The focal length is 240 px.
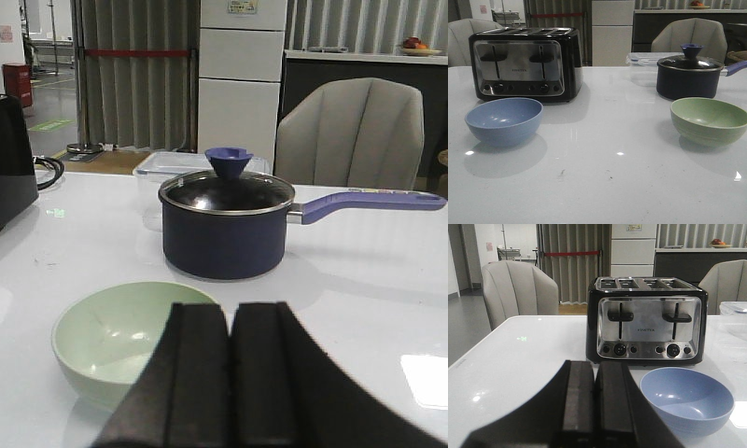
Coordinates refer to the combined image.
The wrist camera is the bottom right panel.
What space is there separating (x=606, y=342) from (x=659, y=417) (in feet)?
1.459

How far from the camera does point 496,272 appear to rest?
4.662 feet

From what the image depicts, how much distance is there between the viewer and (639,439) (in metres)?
0.068

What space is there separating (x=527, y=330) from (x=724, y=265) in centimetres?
145.2

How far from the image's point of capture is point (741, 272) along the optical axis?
1603mm

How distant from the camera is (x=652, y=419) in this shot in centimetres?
7.8

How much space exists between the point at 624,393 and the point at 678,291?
0.436 meters

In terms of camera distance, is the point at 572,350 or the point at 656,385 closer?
the point at 656,385

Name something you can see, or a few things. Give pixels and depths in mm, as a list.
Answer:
- blue bowl (686,398): 418 mm

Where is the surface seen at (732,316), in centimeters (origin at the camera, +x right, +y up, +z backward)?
(41.2, 6.1, -73.1)

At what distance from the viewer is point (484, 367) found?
0.550 metres

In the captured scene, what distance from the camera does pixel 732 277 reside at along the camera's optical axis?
5.286 ft

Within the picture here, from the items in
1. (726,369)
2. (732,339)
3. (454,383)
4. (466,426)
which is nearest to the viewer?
(466,426)

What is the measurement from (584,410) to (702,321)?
18.87 inches

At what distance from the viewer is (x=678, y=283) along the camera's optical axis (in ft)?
1.992

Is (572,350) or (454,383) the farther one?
(572,350)

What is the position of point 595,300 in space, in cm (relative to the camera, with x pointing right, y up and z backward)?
(-0.3, 7.3, -49.6)

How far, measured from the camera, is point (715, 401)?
0.383 meters
